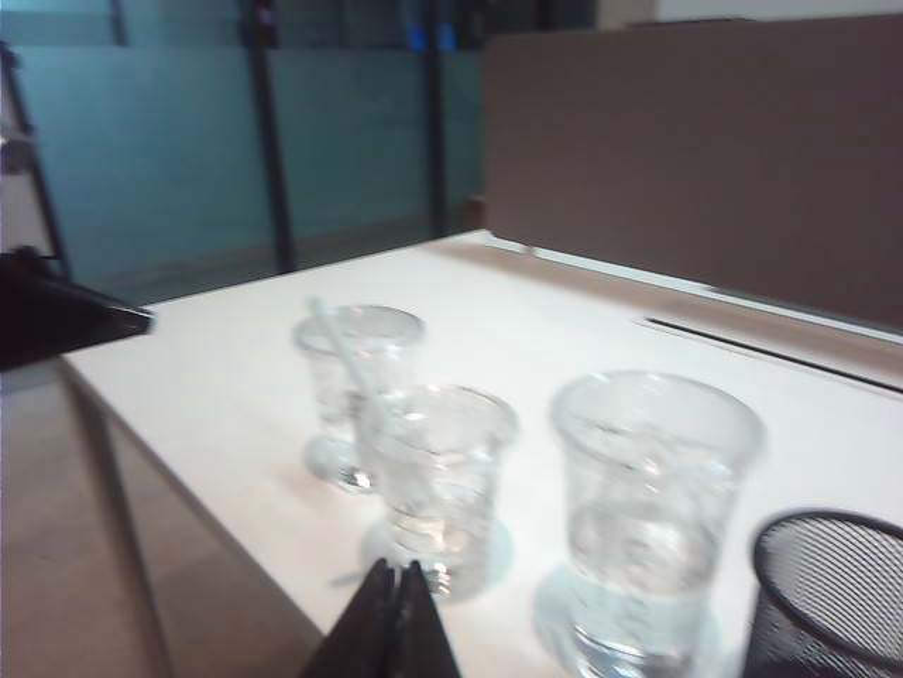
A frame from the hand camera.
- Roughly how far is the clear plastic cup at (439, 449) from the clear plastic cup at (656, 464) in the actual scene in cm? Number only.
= 13.1
